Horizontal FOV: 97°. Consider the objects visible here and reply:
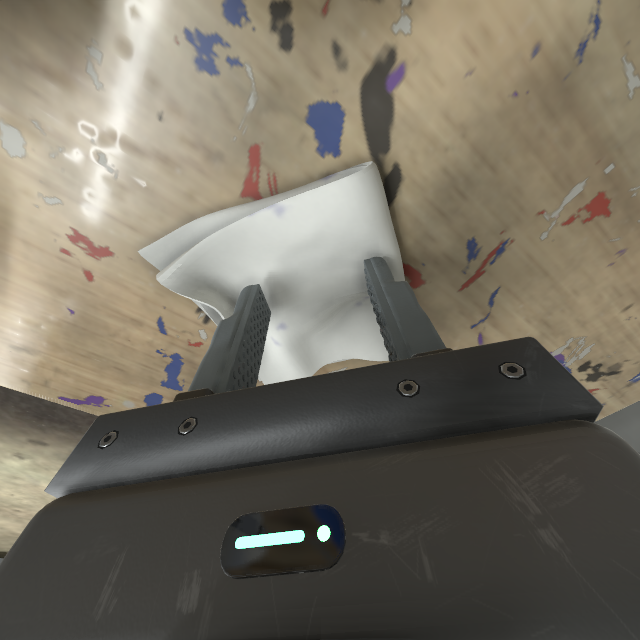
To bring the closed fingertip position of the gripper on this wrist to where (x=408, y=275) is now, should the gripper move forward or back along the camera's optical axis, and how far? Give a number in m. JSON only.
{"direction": "forward", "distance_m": 0.022}

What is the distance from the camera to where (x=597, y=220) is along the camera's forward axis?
15.7cm

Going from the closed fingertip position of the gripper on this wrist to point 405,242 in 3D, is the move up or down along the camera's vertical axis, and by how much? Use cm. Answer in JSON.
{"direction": "up", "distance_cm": 2.7}

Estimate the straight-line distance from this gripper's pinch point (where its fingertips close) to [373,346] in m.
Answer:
0.062

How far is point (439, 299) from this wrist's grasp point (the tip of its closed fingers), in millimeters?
89

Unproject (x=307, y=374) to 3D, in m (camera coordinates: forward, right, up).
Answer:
(0.206, -0.009, -0.040)

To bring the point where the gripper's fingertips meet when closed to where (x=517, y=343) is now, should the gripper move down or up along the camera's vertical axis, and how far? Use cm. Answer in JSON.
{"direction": "down", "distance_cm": 2.3}

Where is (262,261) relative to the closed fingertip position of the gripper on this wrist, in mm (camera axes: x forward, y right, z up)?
(3, -29, 15)

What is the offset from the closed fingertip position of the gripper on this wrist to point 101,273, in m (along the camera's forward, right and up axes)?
(0.016, -0.128, 0.010)

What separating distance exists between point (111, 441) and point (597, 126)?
22.5cm

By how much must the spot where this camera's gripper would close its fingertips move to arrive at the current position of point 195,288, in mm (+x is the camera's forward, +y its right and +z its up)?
(1, -65, 0)

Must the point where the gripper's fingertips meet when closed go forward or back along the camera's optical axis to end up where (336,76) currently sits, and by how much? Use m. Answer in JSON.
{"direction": "back", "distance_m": 0.034}

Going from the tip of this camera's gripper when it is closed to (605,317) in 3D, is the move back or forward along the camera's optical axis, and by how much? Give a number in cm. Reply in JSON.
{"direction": "forward", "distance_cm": 4.6}

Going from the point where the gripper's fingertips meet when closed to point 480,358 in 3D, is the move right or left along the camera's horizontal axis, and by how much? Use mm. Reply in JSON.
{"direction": "right", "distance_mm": 38}

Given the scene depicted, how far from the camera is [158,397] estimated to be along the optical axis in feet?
0.768

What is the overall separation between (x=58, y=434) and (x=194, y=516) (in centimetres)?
240.5

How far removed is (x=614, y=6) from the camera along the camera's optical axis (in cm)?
10.8

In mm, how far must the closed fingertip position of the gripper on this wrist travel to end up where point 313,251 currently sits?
19

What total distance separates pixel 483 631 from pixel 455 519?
0.41 inches

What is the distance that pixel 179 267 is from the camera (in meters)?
0.143
